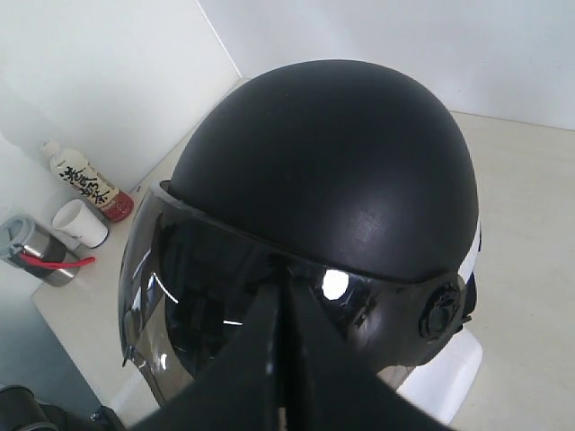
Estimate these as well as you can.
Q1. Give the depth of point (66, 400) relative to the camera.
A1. 43.7 in

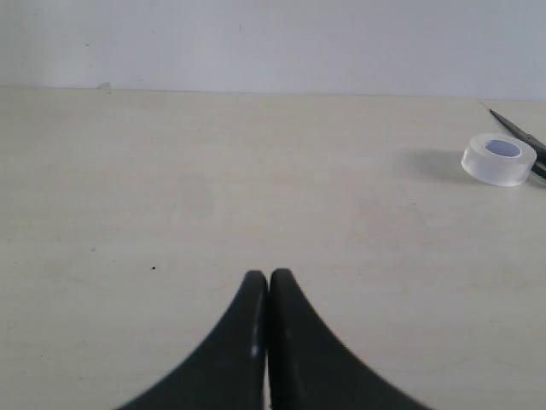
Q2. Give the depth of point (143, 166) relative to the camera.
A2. 19.4 in

